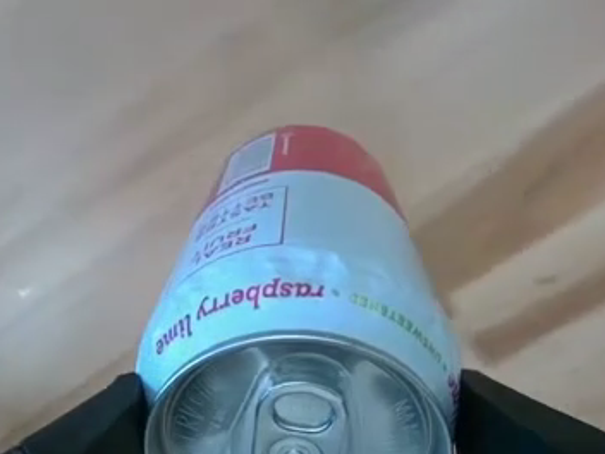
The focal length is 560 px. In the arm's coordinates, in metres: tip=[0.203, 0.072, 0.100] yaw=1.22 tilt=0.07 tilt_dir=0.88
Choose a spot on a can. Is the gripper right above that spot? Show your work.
Can: pixel (299, 365)
Where the gripper would land: (299, 402)
Error right in the picture ~ -0.002 m
Error up in the picture ~ 0.013 m
Picture right, in the arm's axes = (cos(yaw), sin(yaw)) = (cos(1.22), sin(1.22)) = (0.344, 0.939)
Picture up, in the arm's axes = (-sin(yaw), cos(yaw)) = (-0.939, 0.344)
Move = error right * picture right + error up * picture up = -0.002 * (0.344, 0.939) + 0.013 * (-0.939, 0.344) = (-0.013, 0.003) m
Goal = tip + move = (0.203, 0.072) + (-0.013, 0.003) = (0.190, 0.075) m
Length of the move = sqrt((-0.013)**2 + 0.003**2) = 0.013 m
Lined up (within 0.02 m)? 0.013 < 0.02, so yes
